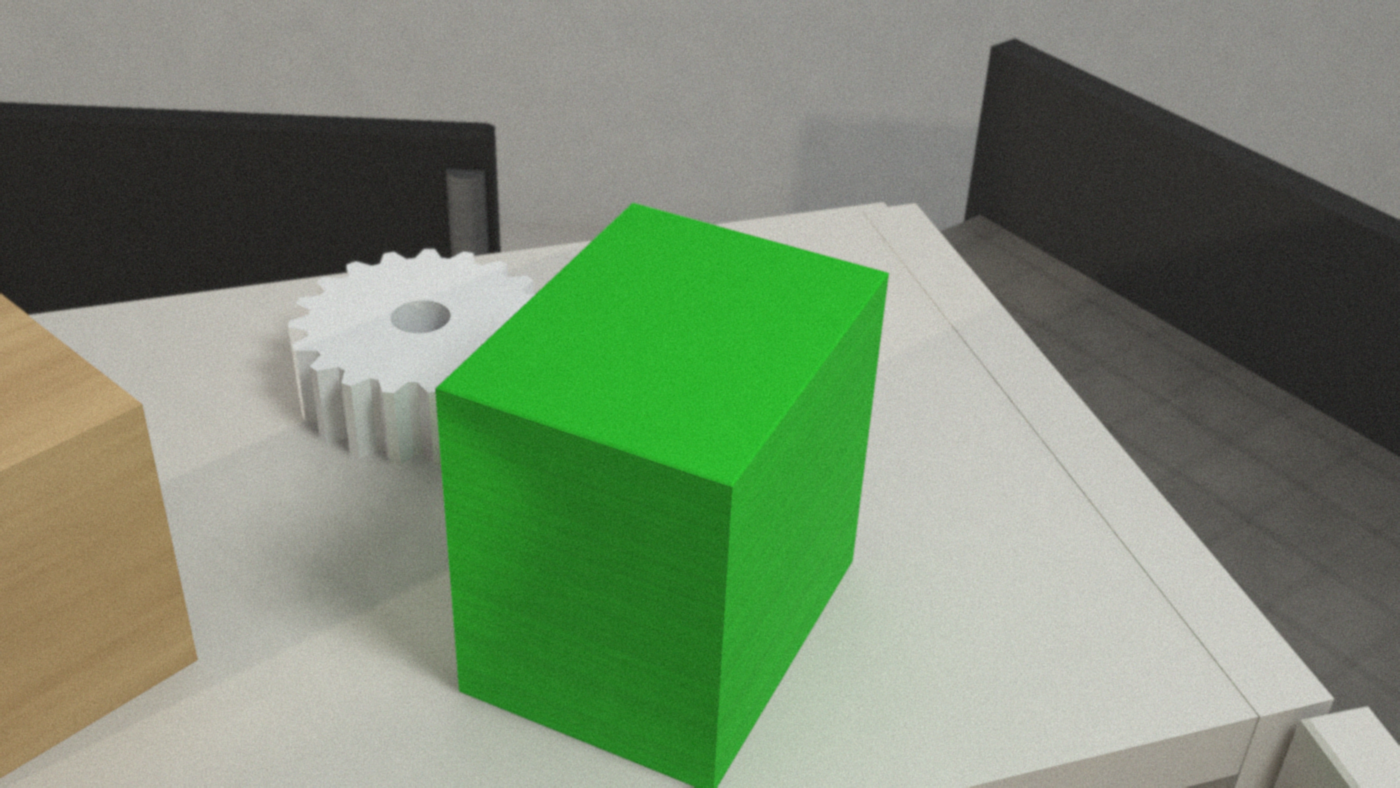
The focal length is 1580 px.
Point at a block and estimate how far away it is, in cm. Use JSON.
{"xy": [658, 485], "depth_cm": 23.1}
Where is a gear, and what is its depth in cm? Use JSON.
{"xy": [394, 346], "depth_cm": 33.3}
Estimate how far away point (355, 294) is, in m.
0.349
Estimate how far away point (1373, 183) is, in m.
2.611
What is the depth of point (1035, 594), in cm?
30.7
